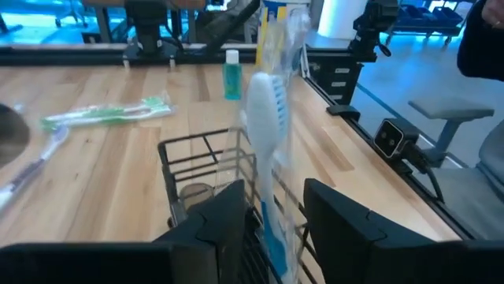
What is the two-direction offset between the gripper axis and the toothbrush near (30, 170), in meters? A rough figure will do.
It's 0.28 meters to the left and 0.08 meters down.
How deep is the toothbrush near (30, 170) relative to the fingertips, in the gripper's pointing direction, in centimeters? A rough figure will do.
That'd be 18 centimeters.
